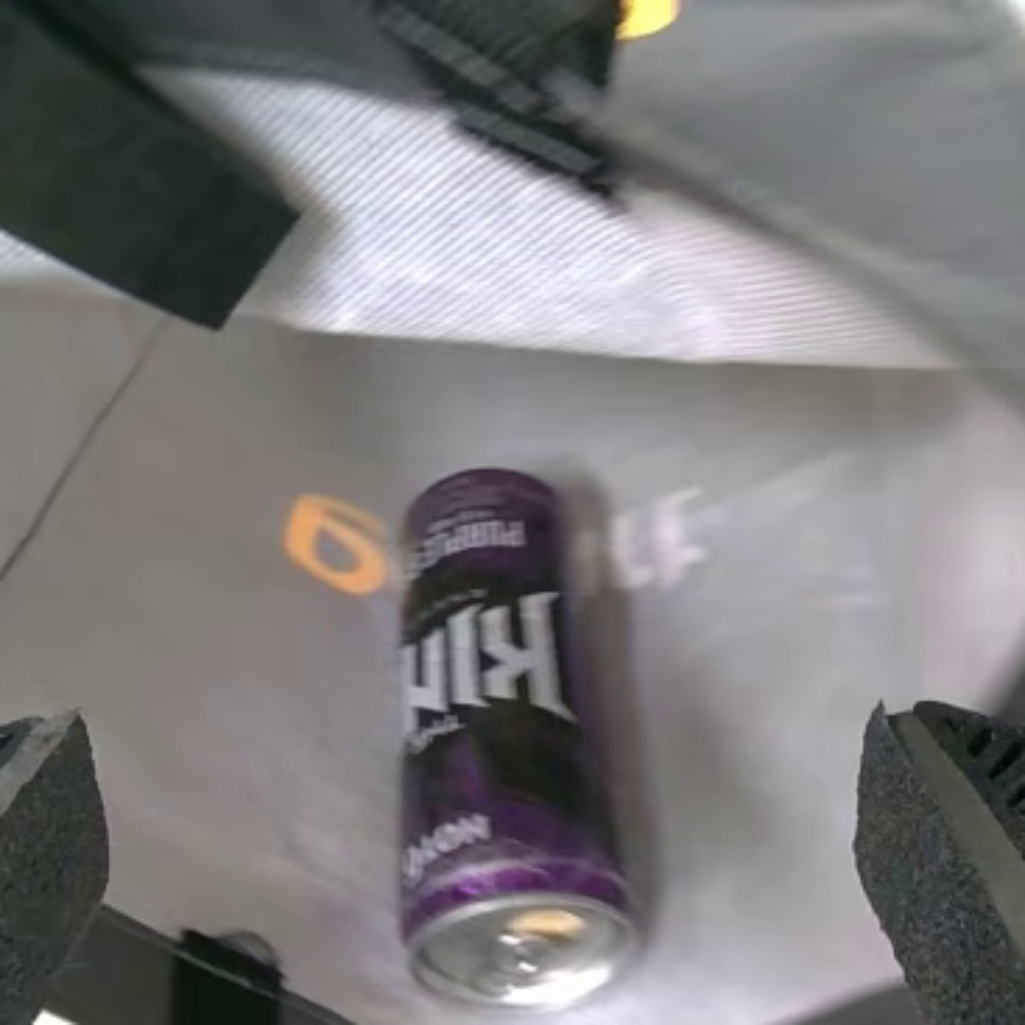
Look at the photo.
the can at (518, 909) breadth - 47 mm
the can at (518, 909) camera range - 245 mm
